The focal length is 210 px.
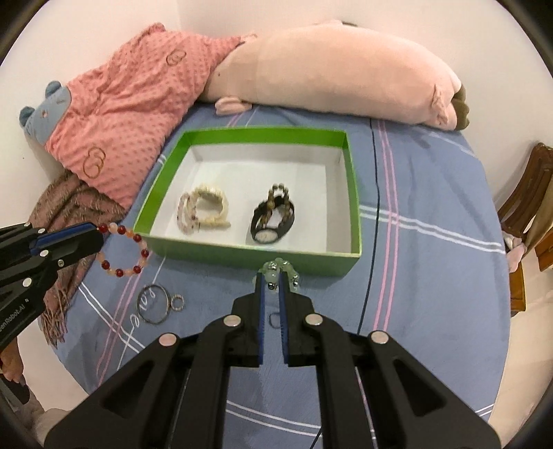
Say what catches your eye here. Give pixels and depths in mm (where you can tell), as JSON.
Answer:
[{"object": "bedsheet", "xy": [431, 276], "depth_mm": 241}, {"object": "red bead bracelet", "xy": [126, 250]}, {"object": "pale green bracelet", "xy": [273, 273]}, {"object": "green box", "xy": [255, 250], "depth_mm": 211}]

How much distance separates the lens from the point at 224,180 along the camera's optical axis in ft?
1.16

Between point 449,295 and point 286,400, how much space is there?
268 millimetres

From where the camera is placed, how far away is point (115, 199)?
318mm

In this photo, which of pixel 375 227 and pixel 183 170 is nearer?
pixel 375 227

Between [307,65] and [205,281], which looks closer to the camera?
[205,281]

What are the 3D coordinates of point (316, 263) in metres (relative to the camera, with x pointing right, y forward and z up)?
(0.047, 0.223, -0.040)

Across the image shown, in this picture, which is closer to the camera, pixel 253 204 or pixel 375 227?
pixel 375 227

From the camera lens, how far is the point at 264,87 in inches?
16.03

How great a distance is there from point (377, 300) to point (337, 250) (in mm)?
87

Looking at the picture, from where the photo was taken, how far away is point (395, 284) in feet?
0.80

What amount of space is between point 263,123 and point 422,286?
0.44 metres

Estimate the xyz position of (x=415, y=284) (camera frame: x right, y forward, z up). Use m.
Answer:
(0.198, 0.240, -0.082)

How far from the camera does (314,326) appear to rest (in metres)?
0.07

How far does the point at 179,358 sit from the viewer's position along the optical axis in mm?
62

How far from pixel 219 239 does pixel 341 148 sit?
0.780 ft

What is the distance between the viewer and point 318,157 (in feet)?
1.13

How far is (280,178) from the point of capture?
1.133 ft
